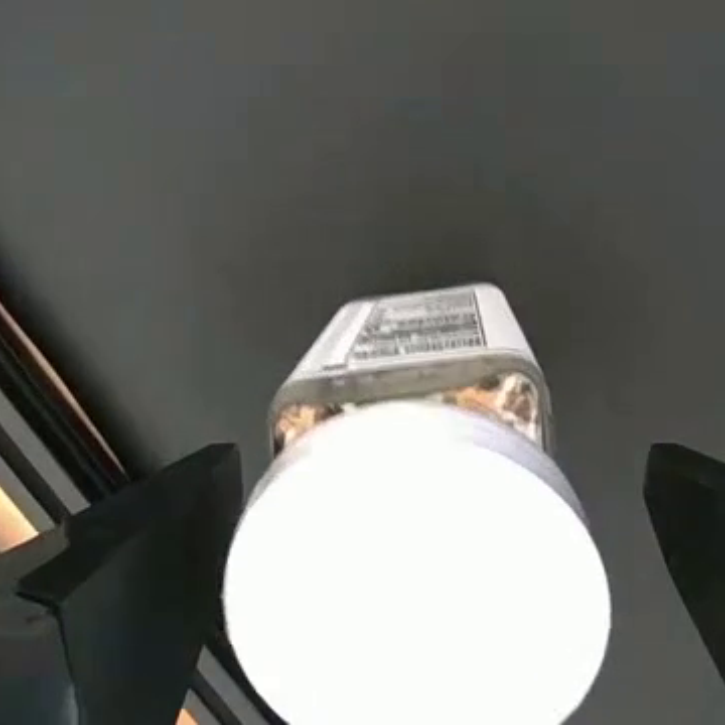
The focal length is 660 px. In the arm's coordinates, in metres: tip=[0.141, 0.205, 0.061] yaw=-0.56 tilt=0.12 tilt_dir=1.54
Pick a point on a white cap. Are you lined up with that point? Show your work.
White cap: pixel (417, 597)
Where the gripper would land: (442, 482)
Offset right in the image ≈ -0.004 m
Offset up in the image ≈ 0.003 m
Image right, in the arm's axes = (cos(yaw), sin(yaw)) = (cos(-0.56), sin(-0.56)) = (0.847, -0.531)
Image up, in the arm's axes = (-sin(yaw), cos(yaw)) = (0.531, 0.847)
Move = offset right · image right + offset up · image up = -0.004 · (0.847, -0.531) + 0.003 · (0.531, 0.847) = (-0.002, 0.005) m
New position = tip + move = (0.141, 0.205) + (-0.002, 0.005) = (0.139, 0.210) m
Length of the move = √((-0.002)² + 0.005²) = 0.005 m
Lined up (within 0.02 m)? 0.005 < 0.02, so yes
